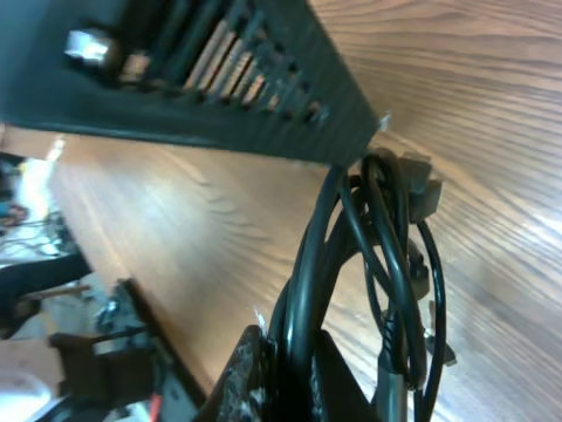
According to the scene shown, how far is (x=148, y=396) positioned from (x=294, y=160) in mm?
460

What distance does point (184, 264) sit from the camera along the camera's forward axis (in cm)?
51.5

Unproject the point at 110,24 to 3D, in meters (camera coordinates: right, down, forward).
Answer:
(-0.030, -0.033, 0.069)

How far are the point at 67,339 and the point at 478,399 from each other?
1.257 ft

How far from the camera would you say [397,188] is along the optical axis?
133mm

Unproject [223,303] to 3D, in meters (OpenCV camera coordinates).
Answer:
(-0.069, 0.110, 0.461)

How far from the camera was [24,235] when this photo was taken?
3119 millimetres

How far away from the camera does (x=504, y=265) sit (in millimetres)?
281

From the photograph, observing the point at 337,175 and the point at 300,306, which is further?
the point at 337,175

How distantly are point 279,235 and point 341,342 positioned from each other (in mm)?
132

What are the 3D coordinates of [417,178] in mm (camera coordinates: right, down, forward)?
(54, -13, 147)

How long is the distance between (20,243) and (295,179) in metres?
3.408

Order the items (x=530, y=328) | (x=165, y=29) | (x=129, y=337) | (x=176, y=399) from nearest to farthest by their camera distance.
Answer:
(x=165, y=29)
(x=530, y=328)
(x=176, y=399)
(x=129, y=337)

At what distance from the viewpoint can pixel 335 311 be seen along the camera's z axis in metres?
0.365

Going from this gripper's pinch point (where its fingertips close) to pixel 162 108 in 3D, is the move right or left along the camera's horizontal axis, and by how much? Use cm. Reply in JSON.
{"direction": "left", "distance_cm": 2.8}

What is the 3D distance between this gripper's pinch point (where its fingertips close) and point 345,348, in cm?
28.1

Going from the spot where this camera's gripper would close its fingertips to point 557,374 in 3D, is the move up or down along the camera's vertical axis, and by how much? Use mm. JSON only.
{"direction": "down", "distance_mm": 79}

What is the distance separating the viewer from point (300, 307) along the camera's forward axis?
0.293 feet

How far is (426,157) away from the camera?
0.330 meters

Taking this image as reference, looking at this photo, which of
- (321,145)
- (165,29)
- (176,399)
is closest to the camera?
(165,29)

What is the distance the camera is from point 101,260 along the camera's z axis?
2.135 ft

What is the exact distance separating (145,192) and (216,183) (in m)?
0.159

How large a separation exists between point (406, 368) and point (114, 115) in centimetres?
11.5

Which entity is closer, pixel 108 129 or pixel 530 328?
pixel 108 129

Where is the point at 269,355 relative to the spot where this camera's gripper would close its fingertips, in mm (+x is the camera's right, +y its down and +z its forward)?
(-7, -4, -14)

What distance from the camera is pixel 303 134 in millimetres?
93
